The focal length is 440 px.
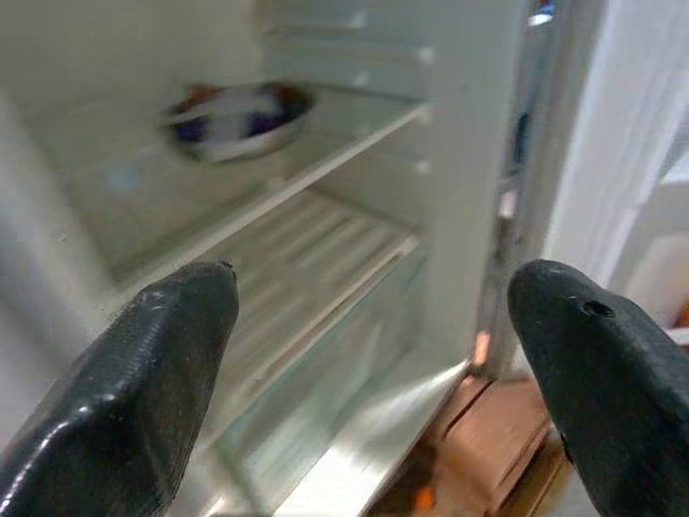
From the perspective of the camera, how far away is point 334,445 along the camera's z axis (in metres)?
0.599

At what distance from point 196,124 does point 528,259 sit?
0.399 metres

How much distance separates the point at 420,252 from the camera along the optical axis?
594mm

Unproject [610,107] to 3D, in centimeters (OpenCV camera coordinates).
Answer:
(22.5, -13.0, 37.3)

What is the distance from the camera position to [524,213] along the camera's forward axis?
495mm

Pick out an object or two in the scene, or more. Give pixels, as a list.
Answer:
- wire shelves (313, 260)

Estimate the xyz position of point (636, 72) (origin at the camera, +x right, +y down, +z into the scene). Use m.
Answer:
(0.227, -0.147, 0.343)

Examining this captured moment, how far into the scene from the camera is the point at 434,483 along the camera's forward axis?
766 millimetres

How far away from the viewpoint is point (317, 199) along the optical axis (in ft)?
2.085

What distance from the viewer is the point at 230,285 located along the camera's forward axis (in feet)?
0.324

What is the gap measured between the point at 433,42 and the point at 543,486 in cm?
73.8

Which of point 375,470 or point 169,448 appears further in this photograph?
point 375,470

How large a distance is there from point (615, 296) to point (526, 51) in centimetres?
39.3

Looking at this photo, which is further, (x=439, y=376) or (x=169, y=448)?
(x=439, y=376)

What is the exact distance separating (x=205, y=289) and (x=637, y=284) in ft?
2.080

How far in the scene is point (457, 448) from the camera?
2.192 feet

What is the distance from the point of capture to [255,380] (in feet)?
1.360

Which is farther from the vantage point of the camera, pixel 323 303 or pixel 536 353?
pixel 323 303
